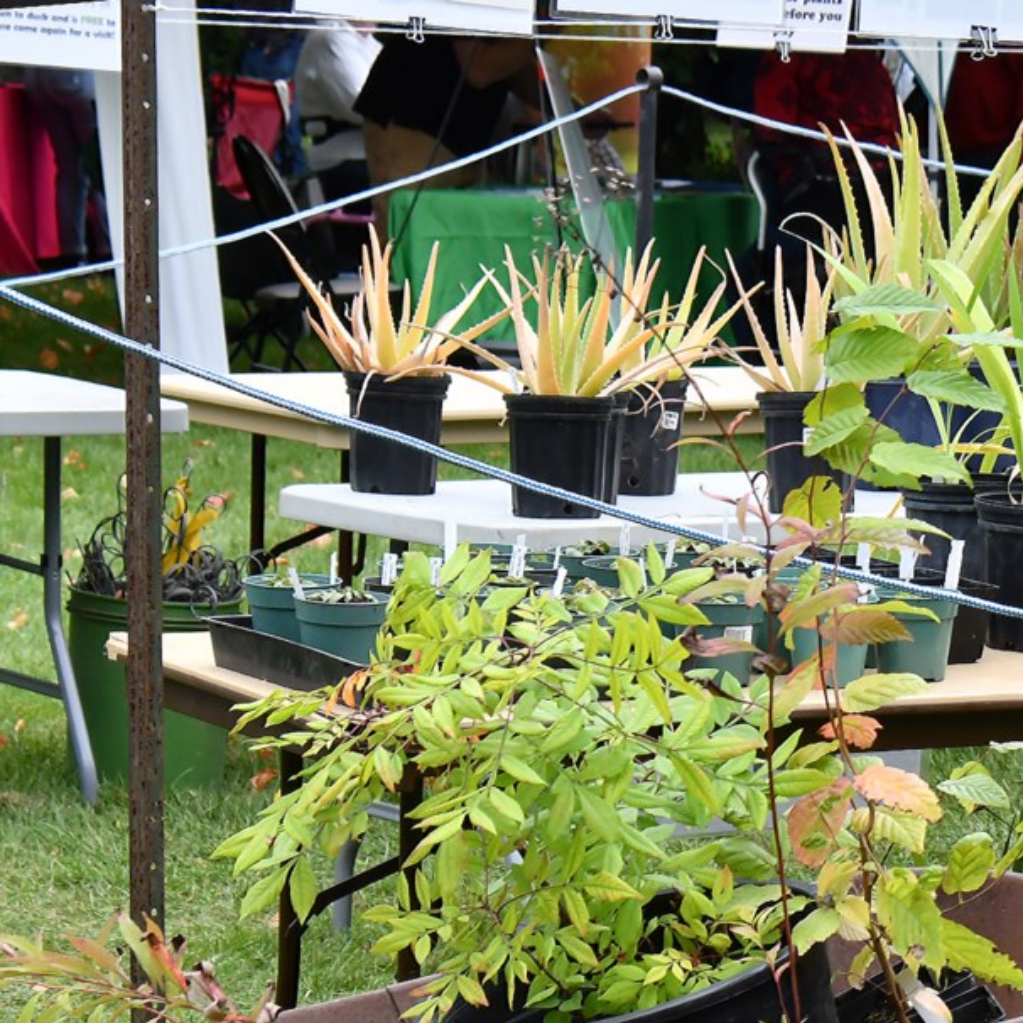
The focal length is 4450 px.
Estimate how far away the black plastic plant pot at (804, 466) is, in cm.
727.0
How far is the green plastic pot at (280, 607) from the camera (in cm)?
604.7
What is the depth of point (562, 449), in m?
6.879
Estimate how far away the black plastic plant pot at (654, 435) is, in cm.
771.5
